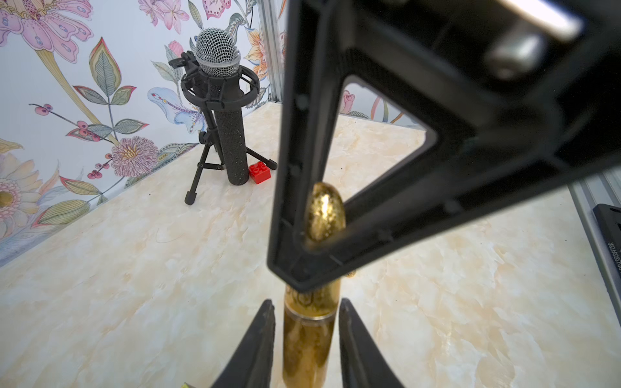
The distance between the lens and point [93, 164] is 41 cm.
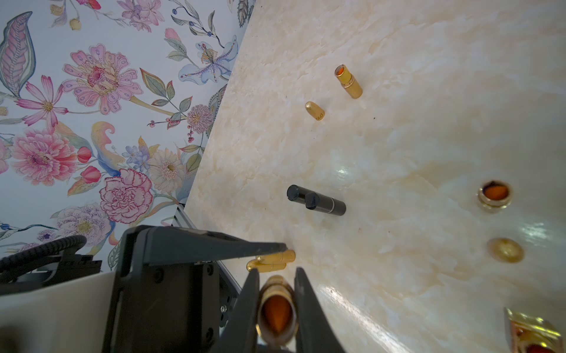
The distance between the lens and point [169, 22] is 55 cm.
